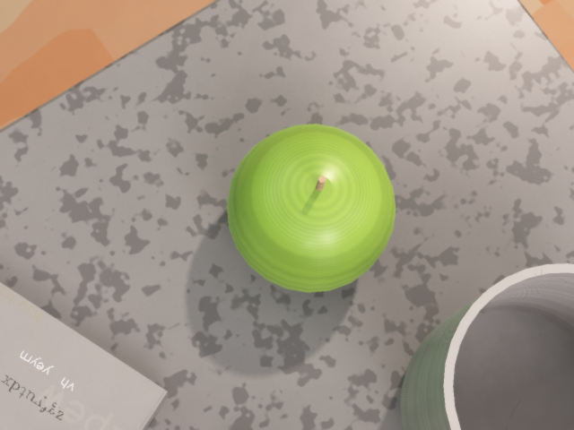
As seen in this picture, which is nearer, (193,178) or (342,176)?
(342,176)

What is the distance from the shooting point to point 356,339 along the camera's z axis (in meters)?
0.431

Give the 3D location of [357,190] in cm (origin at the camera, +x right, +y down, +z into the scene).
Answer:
(2.4, -0.9, 38.8)

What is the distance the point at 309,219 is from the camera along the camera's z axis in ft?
1.260

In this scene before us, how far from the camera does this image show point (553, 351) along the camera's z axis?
1.417ft

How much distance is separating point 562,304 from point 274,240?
0.108 m

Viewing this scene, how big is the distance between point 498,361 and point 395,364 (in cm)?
3.9

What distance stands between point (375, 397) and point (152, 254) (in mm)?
101

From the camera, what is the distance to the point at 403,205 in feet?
1.462

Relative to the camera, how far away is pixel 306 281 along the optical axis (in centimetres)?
39.7

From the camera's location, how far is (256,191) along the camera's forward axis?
0.390m

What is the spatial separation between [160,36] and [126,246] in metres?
0.088

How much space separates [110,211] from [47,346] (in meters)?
0.060

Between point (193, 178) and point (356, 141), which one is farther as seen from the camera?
point (193, 178)

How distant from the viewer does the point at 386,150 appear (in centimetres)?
45.1

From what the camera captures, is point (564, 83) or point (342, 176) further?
point (564, 83)

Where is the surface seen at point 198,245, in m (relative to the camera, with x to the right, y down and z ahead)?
(-0.034, 0.012, 0.435)

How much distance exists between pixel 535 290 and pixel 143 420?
146mm

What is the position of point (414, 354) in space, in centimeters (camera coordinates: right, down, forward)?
(4.8, 5.3, 42.8)

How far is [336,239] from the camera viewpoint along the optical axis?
0.386 m

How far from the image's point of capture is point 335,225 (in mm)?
385
